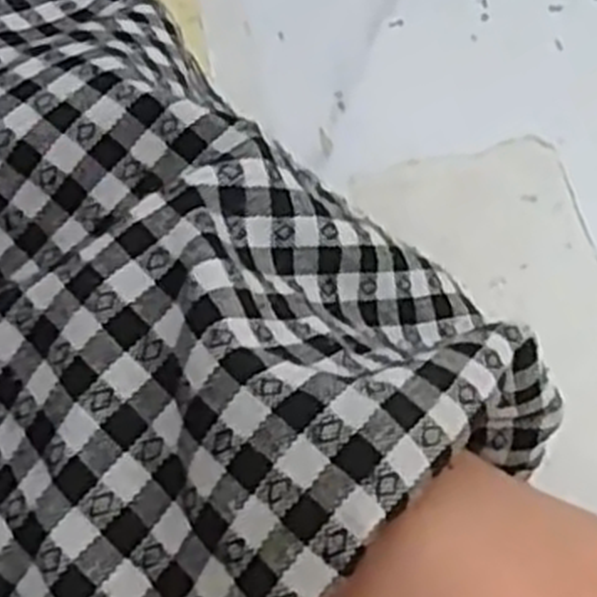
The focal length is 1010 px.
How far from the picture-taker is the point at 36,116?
6.76 inches

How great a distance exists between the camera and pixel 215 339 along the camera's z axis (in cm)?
13.9

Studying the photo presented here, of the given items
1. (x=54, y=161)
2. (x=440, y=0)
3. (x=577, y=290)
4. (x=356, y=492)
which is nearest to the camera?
(x=356, y=492)

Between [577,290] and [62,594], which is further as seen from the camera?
[577,290]

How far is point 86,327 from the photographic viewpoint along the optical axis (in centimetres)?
14.8

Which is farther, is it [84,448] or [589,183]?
[589,183]

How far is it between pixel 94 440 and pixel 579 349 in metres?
0.137

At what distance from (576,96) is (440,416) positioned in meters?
0.158

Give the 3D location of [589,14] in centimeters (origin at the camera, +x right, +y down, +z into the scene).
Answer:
(8.2, -8.0, 27.6)

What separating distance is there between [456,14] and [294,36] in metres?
0.046

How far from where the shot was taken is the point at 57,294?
0.151m

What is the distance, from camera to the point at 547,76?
0.885 ft

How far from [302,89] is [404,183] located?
0.037 m

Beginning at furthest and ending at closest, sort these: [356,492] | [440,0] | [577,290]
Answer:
[440,0] → [577,290] → [356,492]

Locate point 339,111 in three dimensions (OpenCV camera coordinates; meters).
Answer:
(0.011, -0.050, 0.265)

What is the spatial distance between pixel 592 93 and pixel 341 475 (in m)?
0.175

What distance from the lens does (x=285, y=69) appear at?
26.7 cm

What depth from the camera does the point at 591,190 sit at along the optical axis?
0.846 ft

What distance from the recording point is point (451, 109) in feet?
0.875

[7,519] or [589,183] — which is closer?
[7,519]

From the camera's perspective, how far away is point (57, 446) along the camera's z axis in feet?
0.475

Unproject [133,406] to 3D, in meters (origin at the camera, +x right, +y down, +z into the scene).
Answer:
(-0.023, 0.015, 0.145)
